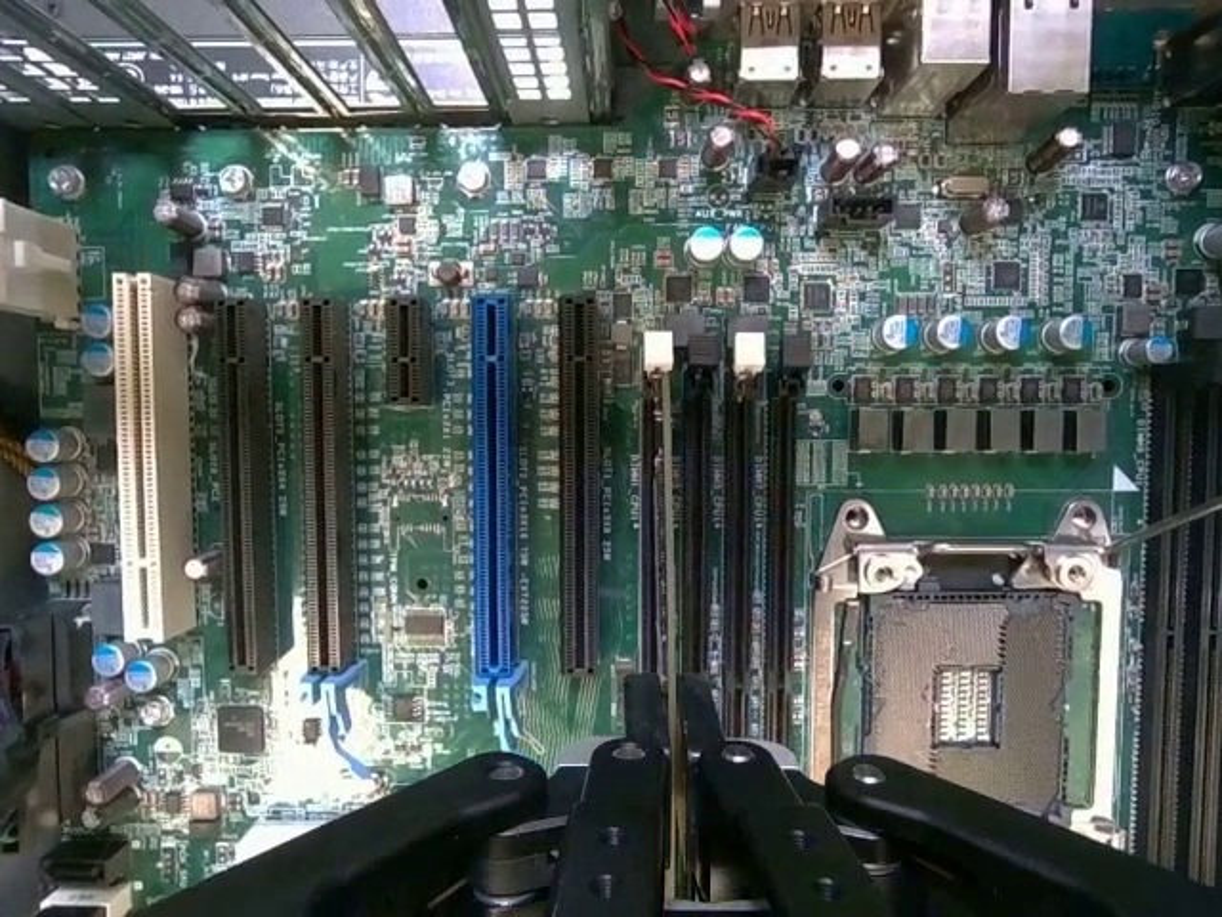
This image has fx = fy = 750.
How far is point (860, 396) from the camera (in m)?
0.180
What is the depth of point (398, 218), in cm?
18.2
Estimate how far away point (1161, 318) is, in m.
0.179
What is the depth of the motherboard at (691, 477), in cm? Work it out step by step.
Real size ≈ 26.1 cm
Endpoints: (88, 511), (1148, 453)
Size in the image = sqrt((1148 - 88)^2 + (511 - 453)^2) = 1062 px
Depth = focal length * real size / size in the image = 750 * 26.1 / 1062 = 18.4 cm
